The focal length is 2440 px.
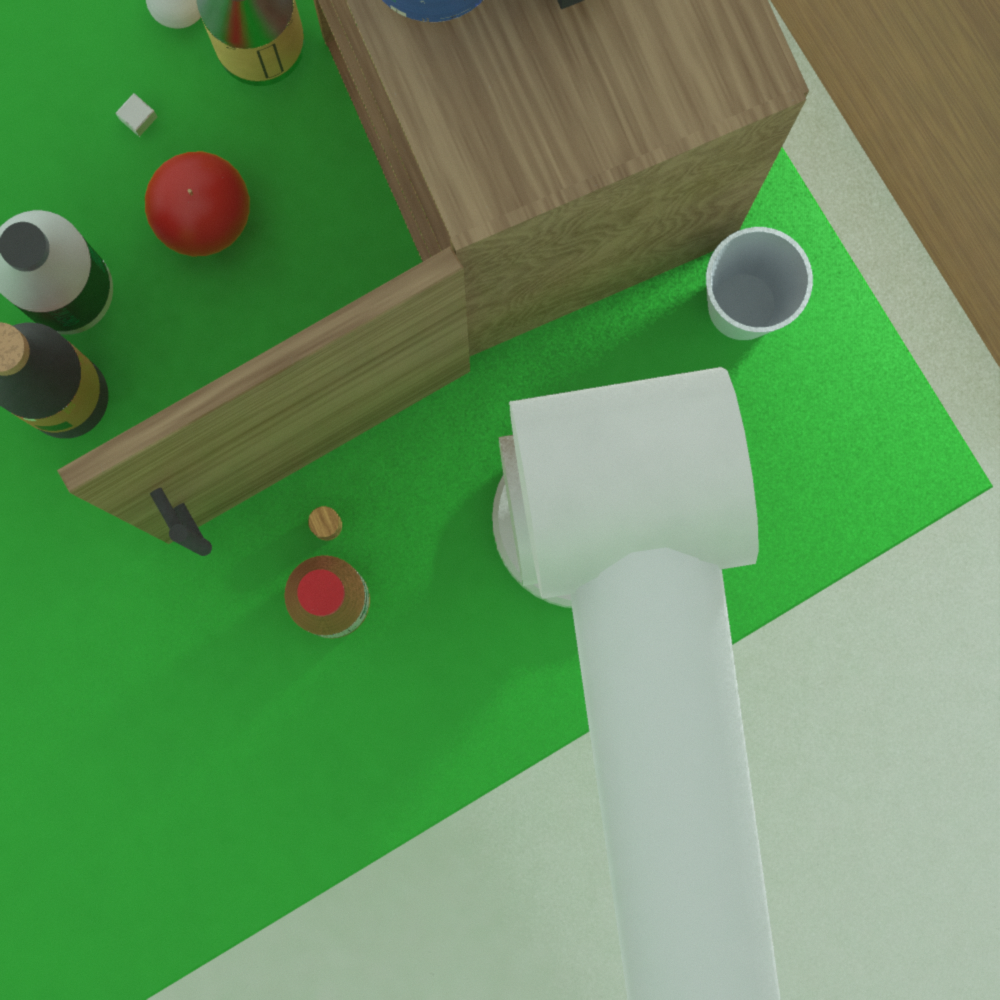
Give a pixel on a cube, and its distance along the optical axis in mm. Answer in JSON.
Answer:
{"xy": [136, 115], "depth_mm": 1707}

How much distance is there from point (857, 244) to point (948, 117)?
323 millimetres

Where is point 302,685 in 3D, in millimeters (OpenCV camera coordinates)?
(-137, 128, 1692)

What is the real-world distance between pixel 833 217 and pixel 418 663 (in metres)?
0.962

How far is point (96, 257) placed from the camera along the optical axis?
1.655 metres

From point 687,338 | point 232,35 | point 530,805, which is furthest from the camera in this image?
point 530,805

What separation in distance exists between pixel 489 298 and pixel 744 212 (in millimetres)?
206

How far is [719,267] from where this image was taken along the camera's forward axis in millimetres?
1658

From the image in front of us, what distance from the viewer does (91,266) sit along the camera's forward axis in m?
1.623

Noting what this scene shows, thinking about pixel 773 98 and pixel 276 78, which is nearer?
pixel 773 98

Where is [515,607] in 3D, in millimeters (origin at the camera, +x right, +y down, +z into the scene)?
(11, 75, 1697)

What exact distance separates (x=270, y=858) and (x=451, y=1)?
65.9 centimetres

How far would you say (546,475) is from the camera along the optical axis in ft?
3.622

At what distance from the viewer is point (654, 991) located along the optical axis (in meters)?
1.138

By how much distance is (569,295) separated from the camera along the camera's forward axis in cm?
163.5

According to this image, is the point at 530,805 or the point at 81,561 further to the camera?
the point at 530,805

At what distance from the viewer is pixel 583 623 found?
3.734 feet

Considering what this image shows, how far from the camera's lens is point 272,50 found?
165.0 cm
